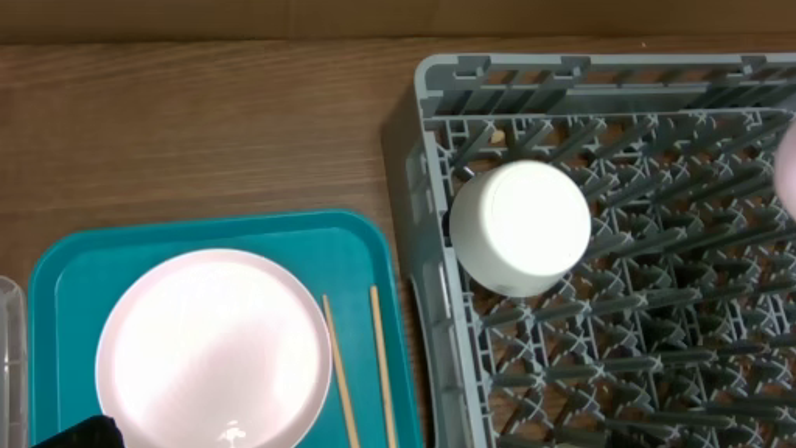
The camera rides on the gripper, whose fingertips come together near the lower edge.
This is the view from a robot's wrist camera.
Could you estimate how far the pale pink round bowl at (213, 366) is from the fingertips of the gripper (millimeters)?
Roughly 358 mm

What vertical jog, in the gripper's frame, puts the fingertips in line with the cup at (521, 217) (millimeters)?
Down: 70 mm

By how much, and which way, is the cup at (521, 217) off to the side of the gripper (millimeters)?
Right: 123 mm

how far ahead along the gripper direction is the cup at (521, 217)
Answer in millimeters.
Roughly 308 mm

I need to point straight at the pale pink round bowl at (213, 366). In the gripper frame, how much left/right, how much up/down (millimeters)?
Left: 129 mm / down: 191 mm

